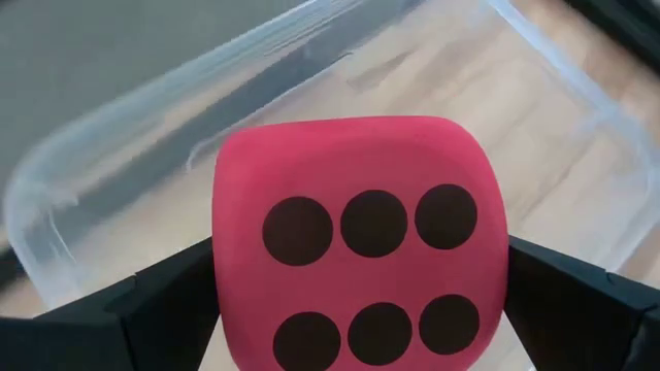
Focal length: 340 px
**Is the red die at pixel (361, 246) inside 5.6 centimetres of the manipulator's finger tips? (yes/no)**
Yes

